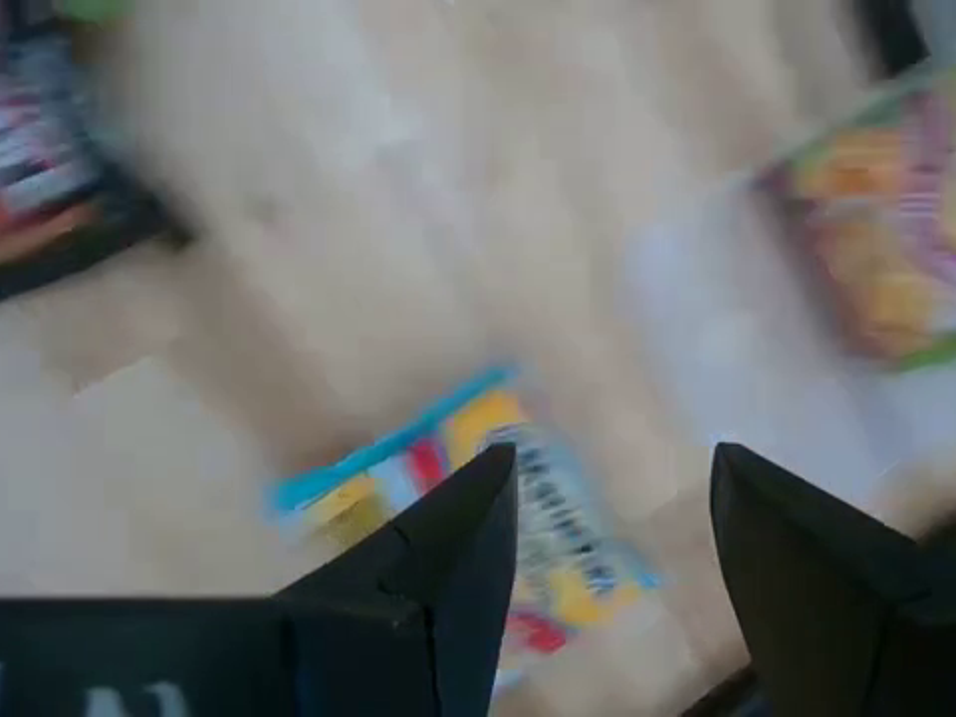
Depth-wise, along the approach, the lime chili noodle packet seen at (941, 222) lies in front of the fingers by 18.6 cm.
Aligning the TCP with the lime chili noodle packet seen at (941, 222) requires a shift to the right.
